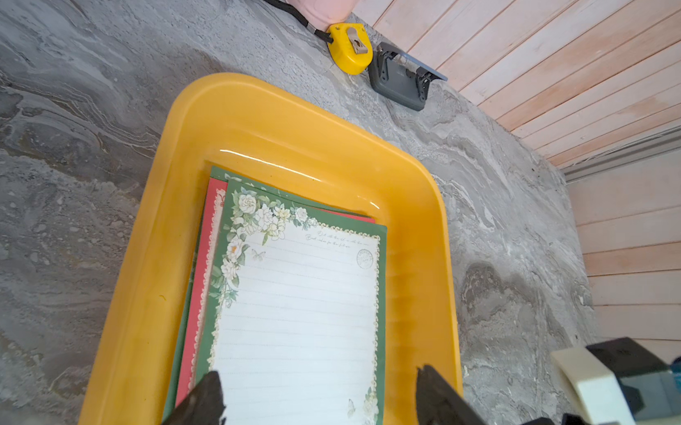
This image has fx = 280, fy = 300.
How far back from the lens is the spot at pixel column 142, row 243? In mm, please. 129
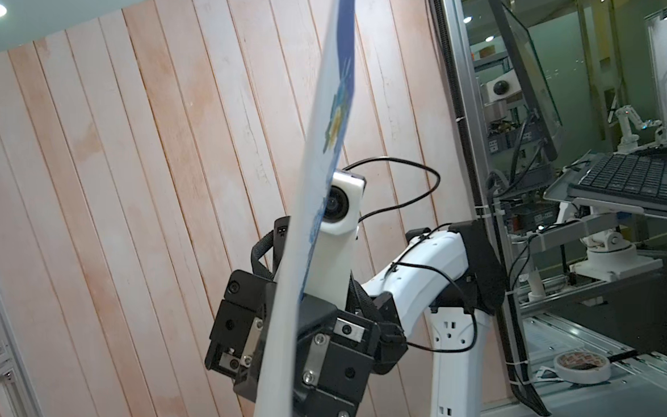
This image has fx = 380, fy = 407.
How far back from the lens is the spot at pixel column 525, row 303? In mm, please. 1107
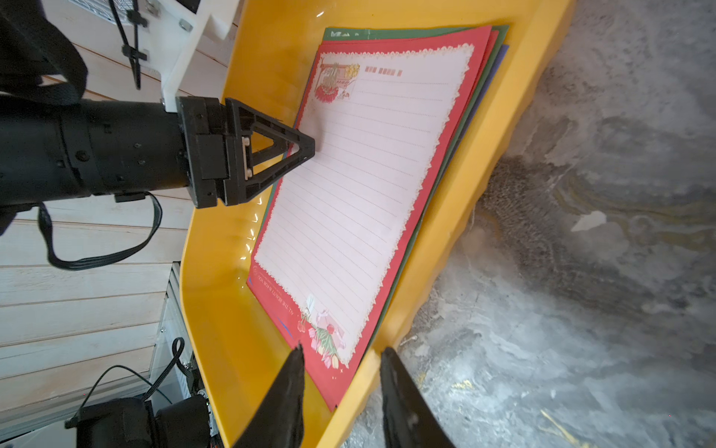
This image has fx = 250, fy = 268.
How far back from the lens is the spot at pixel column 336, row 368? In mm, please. 195
